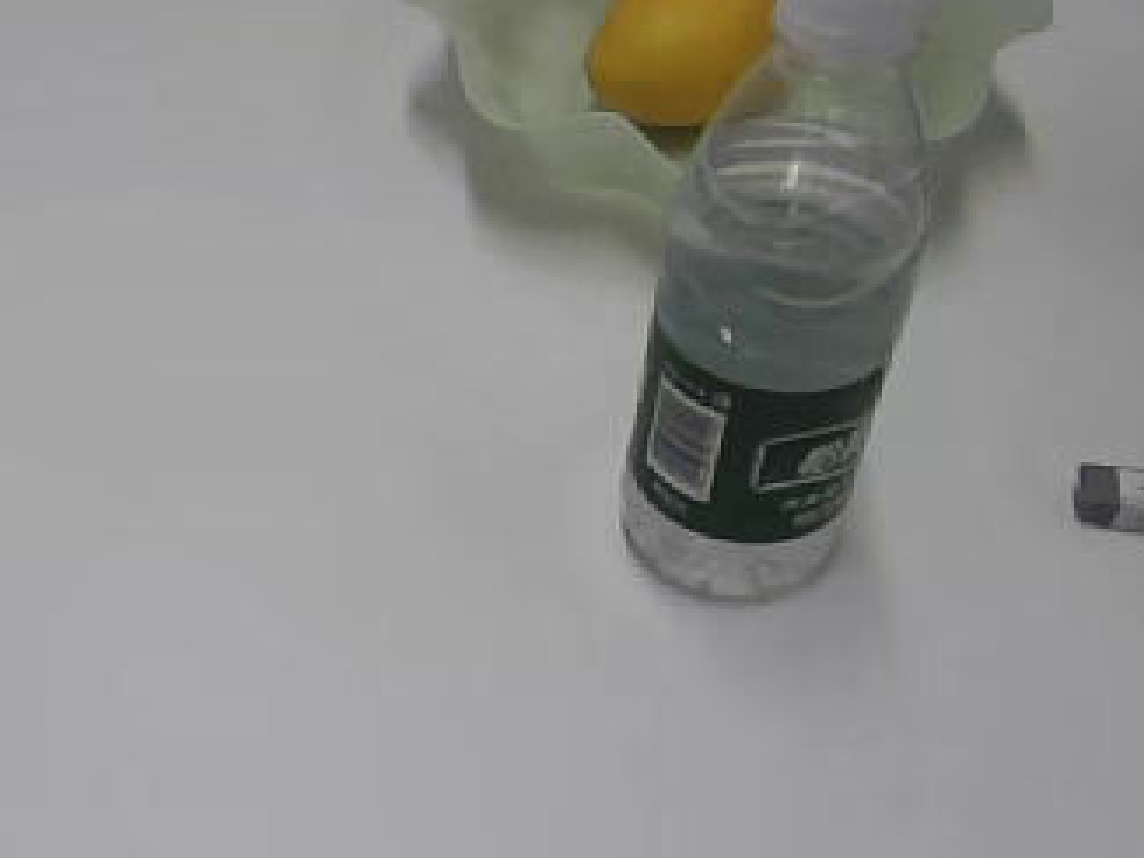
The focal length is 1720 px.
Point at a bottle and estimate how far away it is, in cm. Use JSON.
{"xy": [795, 222], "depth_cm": 37.3}
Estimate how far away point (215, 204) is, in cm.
56.9
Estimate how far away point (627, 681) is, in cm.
43.8
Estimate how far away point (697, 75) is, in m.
0.561
